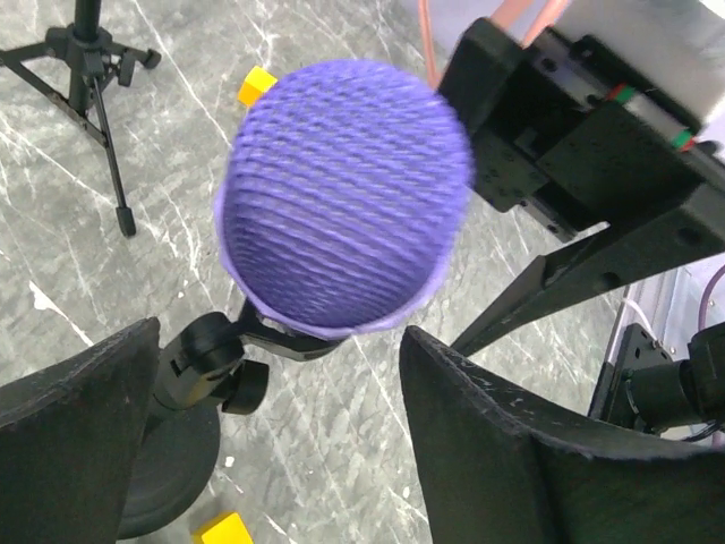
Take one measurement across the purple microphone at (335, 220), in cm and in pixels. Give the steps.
Real size ≈ 5.1 cm
Edge pixels: (300, 331), (386, 65)
Size in the image = √((386 − 300)² + (331 − 65)²) = 280 px
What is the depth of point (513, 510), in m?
0.071
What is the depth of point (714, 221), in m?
0.153
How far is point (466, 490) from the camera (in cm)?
9.1
